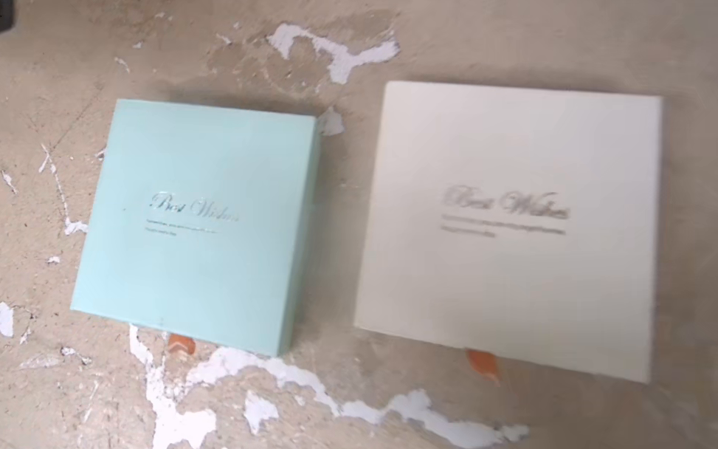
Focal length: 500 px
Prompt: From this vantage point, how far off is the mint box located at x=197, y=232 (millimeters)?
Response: ~197mm

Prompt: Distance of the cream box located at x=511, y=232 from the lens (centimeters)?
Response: ~19.8cm

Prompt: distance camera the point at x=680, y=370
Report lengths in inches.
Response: ~8.9in

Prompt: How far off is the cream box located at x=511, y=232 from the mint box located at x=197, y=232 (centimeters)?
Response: ~11.7cm

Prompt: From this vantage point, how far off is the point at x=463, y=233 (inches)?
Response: ~7.8in

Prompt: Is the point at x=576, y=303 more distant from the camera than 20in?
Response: no

